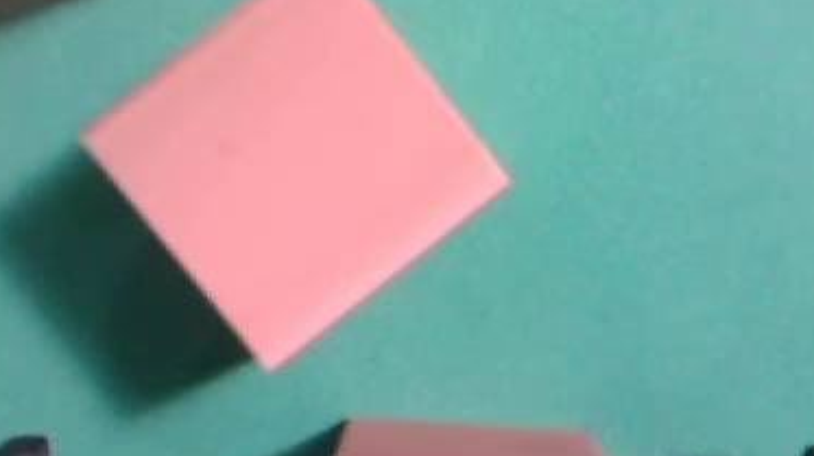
The turned cube: how wide?
(A) 2 centimetres
(B) 3 centimetres
=> (B)
Depth estimate for the turned cube, please.
(A) 10 centimetres
(B) 5 centimetres
(C) 3 centimetres
=> (A)
